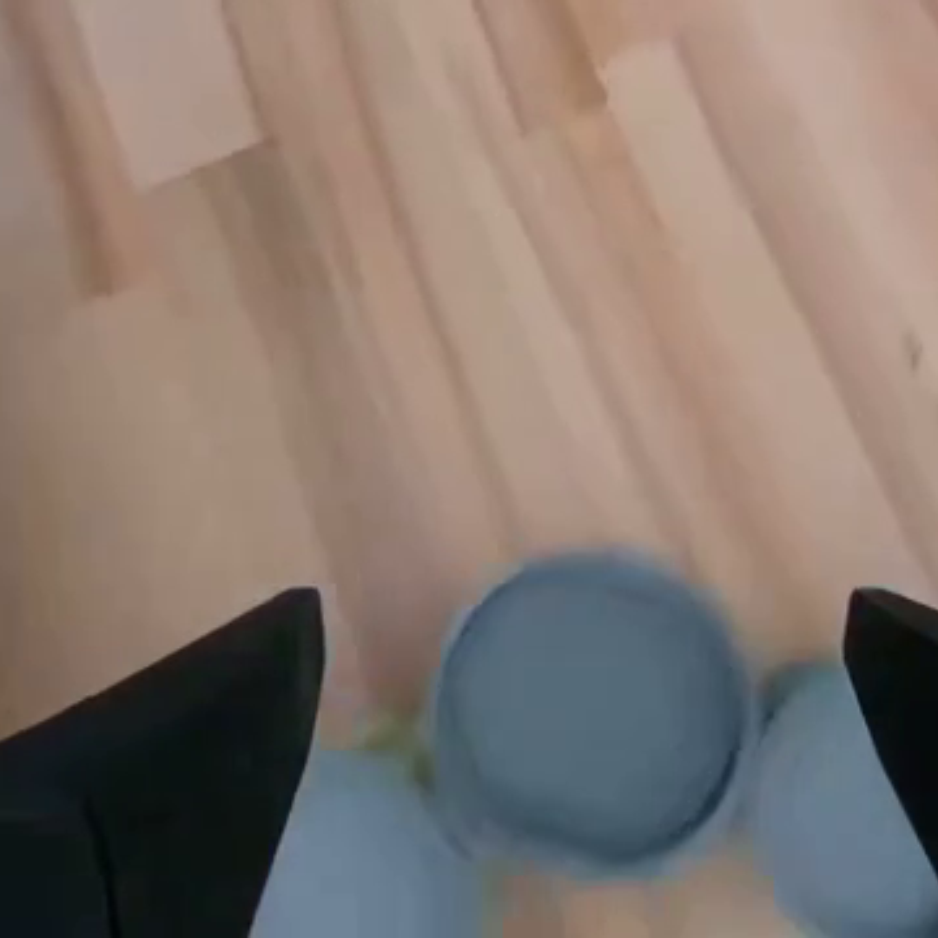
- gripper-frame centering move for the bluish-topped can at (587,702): Right by 4 millimetres; down by 50 millimetres.
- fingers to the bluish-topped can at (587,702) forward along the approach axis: 51 millimetres.
